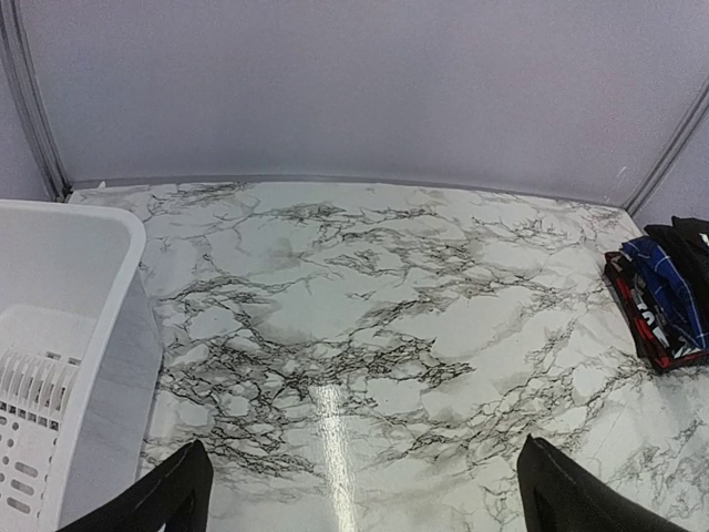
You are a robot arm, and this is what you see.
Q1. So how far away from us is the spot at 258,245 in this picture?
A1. around 0.459 m

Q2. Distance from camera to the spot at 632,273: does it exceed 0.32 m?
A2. yes

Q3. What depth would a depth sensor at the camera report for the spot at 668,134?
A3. around 0.585 m

